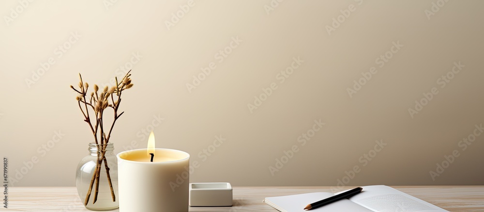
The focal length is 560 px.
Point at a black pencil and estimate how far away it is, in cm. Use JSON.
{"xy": [334, 198], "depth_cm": 86.7}
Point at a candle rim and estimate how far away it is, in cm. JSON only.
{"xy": [146, 149], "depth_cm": 82.0}
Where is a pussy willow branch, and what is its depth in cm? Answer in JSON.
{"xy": [100, 125], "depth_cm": 85.7}
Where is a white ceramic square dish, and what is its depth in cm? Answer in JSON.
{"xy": [210, 194], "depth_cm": 87.9}
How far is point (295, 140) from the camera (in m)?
1.173
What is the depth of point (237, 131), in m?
1.159
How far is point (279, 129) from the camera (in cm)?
116.8
